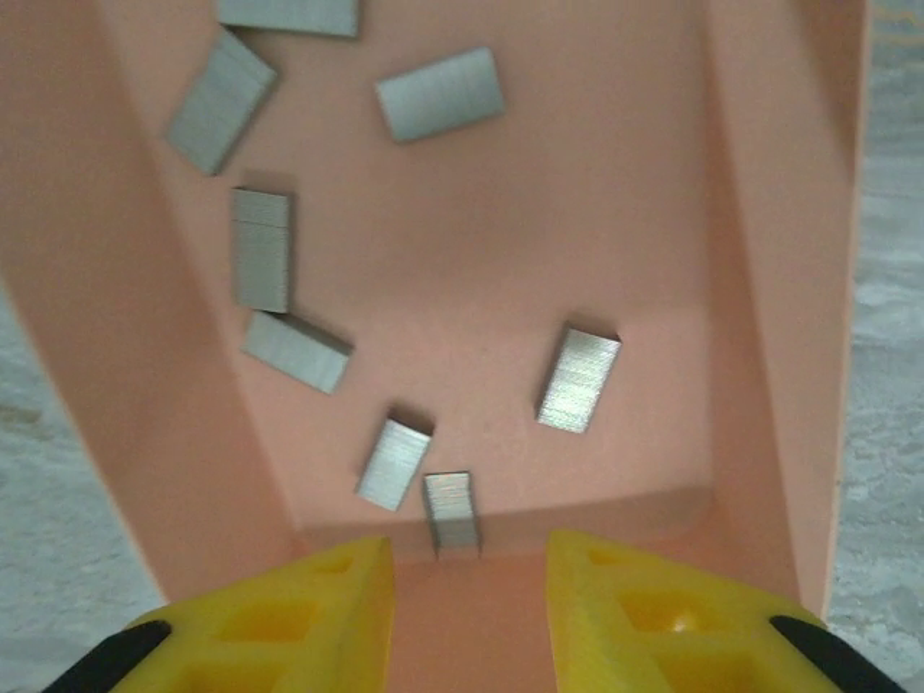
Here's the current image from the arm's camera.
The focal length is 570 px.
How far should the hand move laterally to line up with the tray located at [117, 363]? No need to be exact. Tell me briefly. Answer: About 3 inches to the left, I think.
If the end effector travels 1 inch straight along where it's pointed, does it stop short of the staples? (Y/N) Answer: Y
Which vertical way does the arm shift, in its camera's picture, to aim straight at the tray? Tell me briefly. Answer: The gripper should go up.
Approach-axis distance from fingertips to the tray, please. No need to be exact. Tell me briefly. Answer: About 1 inch along the axis.
